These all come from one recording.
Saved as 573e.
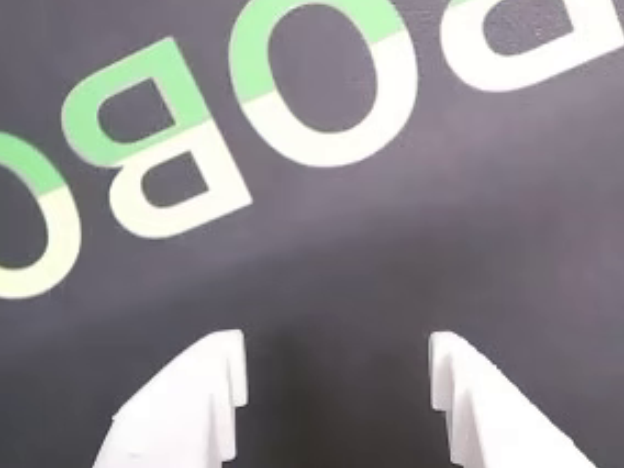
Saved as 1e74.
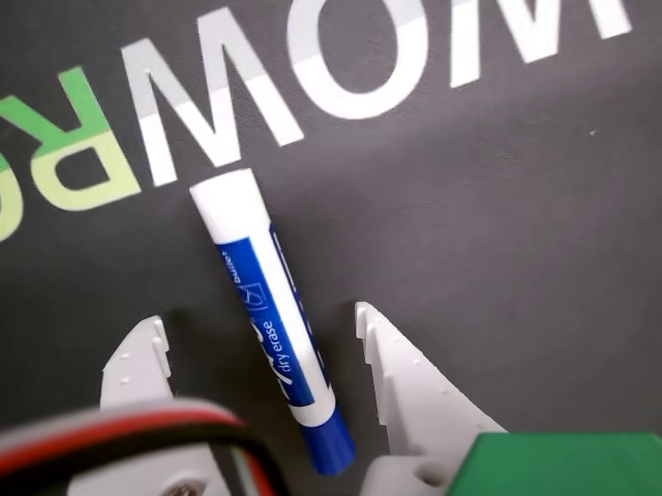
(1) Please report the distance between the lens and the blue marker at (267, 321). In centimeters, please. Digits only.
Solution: 11.2
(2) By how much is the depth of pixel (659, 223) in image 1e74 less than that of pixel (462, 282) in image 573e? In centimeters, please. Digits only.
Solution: 5.0
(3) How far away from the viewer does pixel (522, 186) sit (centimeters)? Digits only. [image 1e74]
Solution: 11.4
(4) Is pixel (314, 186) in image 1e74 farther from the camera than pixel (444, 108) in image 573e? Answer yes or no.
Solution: No
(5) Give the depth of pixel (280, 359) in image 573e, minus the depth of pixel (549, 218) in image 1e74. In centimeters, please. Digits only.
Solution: 6.7
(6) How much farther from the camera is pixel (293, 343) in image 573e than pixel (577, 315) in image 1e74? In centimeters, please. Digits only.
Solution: 5.3
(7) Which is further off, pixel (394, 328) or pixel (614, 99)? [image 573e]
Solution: pixel (394, 328)
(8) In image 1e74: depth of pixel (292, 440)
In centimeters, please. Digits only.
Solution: 15.5
